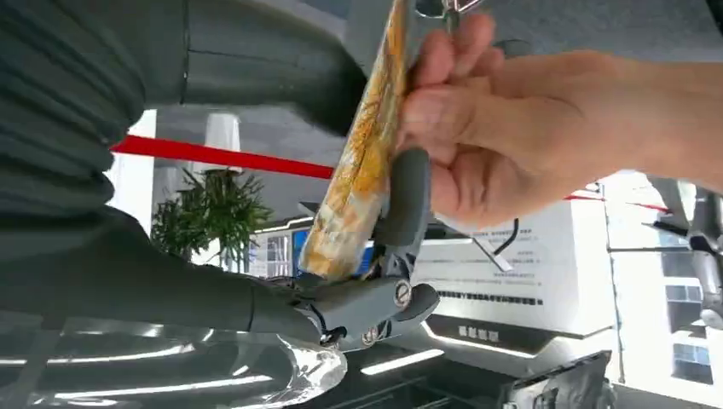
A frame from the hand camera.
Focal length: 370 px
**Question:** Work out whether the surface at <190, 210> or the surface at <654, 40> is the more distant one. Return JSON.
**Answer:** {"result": "surface at <190, 210>"}

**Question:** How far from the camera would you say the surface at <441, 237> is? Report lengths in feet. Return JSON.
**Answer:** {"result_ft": 3.8}

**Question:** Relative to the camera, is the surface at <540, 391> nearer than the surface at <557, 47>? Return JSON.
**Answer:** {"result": false}

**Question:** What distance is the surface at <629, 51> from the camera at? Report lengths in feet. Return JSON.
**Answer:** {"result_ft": 7.1}

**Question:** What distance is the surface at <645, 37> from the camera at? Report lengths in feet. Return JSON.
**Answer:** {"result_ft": 6.7}

